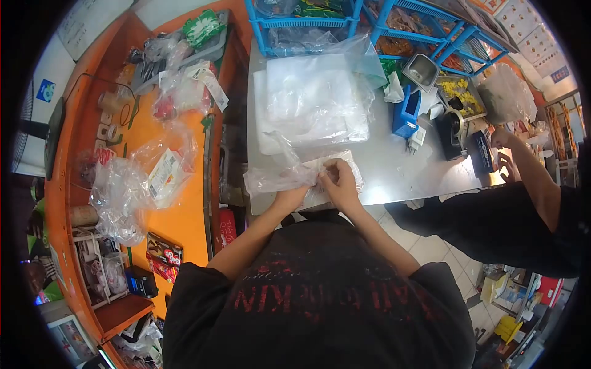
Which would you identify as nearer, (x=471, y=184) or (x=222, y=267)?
(x=222, y=267)

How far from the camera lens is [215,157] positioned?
0.565m

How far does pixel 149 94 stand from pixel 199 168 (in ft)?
1.547

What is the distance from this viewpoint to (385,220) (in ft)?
4.231

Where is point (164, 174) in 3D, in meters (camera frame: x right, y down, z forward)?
(-0.414, -0.033, 0.460)

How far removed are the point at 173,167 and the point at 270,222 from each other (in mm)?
353

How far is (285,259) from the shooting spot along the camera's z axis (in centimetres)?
25.0

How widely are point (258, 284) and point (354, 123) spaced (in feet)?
1.502

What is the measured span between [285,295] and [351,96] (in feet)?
1.636

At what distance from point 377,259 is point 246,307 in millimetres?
180

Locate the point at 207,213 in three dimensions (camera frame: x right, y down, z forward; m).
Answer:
(-0.288, 0.086, 0.519)

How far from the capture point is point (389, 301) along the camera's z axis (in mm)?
169

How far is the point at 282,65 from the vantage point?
49.0 cm

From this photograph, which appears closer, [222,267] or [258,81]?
[222,267]

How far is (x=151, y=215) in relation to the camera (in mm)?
503

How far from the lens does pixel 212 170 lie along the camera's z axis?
1.816 feet

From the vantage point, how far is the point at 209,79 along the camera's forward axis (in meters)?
0.481

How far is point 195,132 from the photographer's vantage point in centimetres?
52.2

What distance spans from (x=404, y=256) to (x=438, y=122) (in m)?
0.472

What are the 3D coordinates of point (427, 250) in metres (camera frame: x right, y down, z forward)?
(0.955, 0.500, 1.157)
